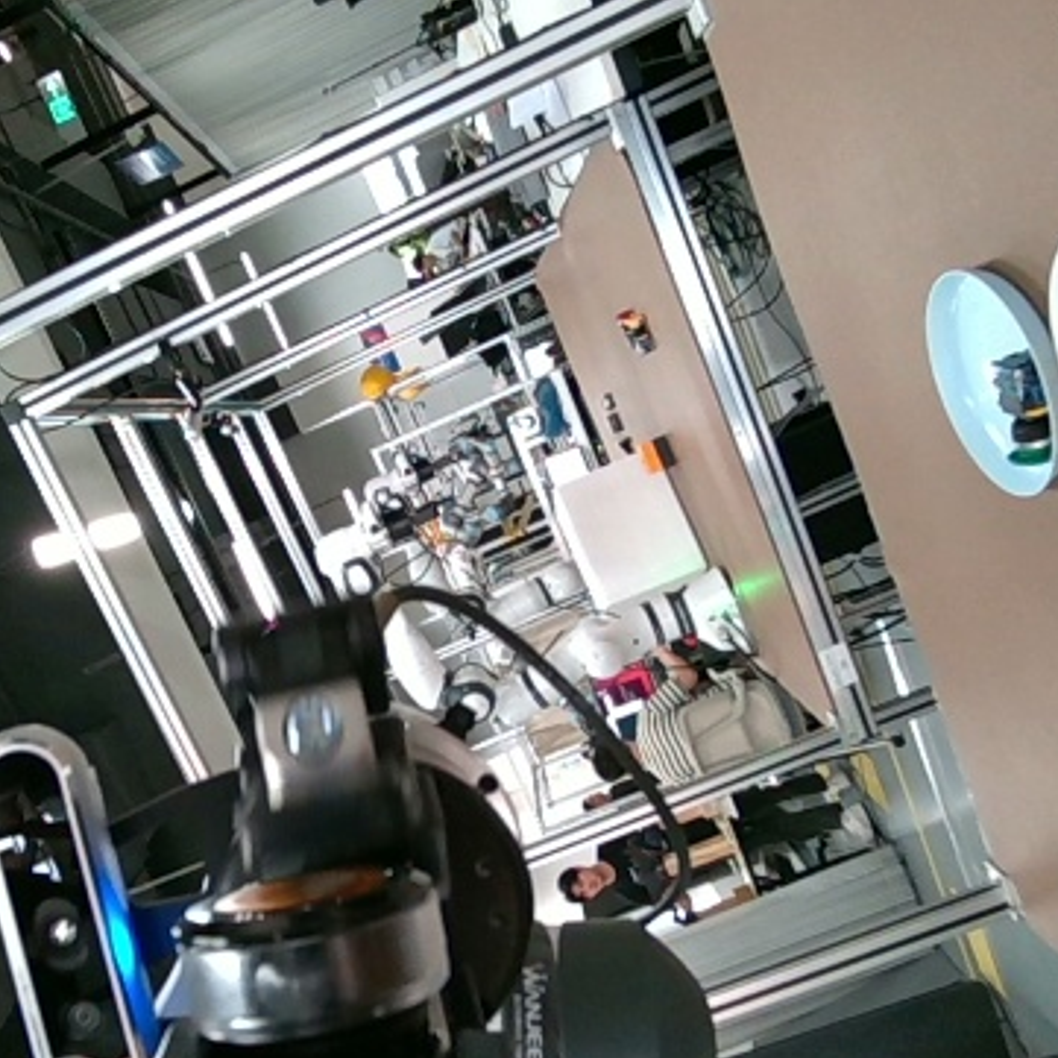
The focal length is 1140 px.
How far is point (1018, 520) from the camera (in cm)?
94.9
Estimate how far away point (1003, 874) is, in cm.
140.3
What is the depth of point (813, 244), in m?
1.145
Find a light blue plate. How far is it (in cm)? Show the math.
Position in the image: (980, 323)
Endpoints: (959, 271), (1043, 490)
Apparent span = √((1043 − 959)² + (490 − 271)²) = 235 px
Real span ≈ 17.3 cm
Distance = focal length × real span / apparent span = 1140 × 17.3 / 235 = 83.9 cm
